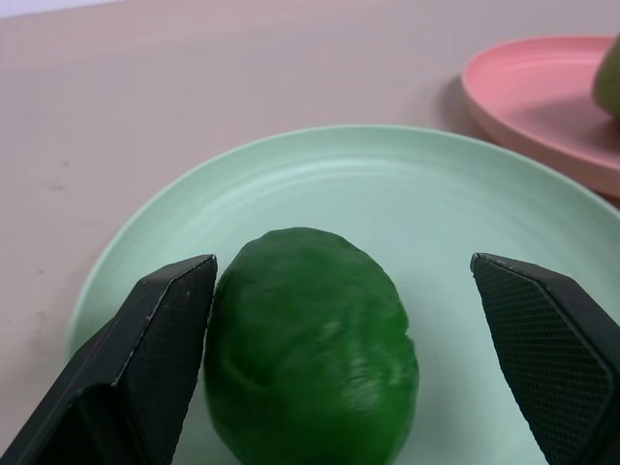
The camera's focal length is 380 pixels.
Operator: Say how far the spot at x=325, y=142 is from the spot at x=372, y=280.
(A) 12.3 cm (B) 6.3 cm
Robot: (A)
Operator: How far away does the spot at x=363, y=300 sit from the point where this was shot?
(A) 16.6 cm (B) 8.3 cm
Robot: (B)
Operator: Give the 3D distance separating the spot at x=561, y=386 and the spot at x=363, y=300.
(A) 3.9 cm (B) 1.6 cm (C) 2.5 cm
Robot: (A)
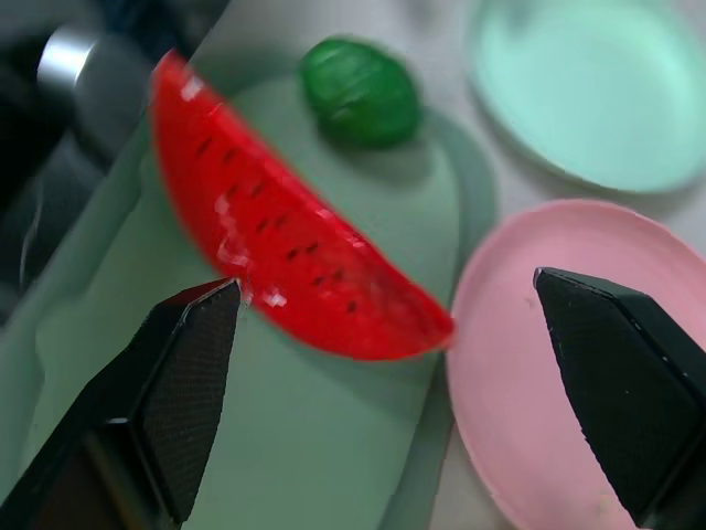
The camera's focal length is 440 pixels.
Operator: Say how far the spot at x=293, y=255 is from the spot at x=299, y=278.
Robot: 1.0 cm
Operator: How far away does the spot at x=299, y=278 sit from the point where this was shot?
(A) 10.2 cm (B) 6.0 cm (C) 17.4 cm
Robot: (C)
Operator: Give the 3D distance separating the spot at x=252, y=261 and the spot at x=301, y=436.
(A) 14.2 cm (B) 8.5 cm (C) 5.0 cm (D) 3.0 cm
Robot: (B)
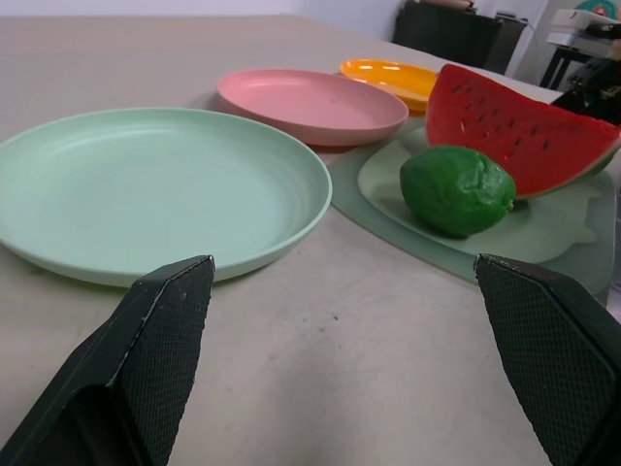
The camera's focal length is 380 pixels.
Operator: Say how far the spot at x=16, y=280 is from the spot at x=367, y=295.
(A) 31.9 cm (B) 15.9 cm (C) 4.0 cm (D) 7.9 cm
Robot: (B)
Operator: How far away does the spot at x=16, y=280 sit from the point where this was shot?
(A) 16.5 cm (B) 24.2 cm
Robot: (A)
Operator: Give the 3D distance separating the spot at x=71, y=146 and the spot at x=330, y=220.
(A) 35.7 cm (B) 18.2 cm (C) 50.0 cm (D) 25.5 cm
Robot: (B)
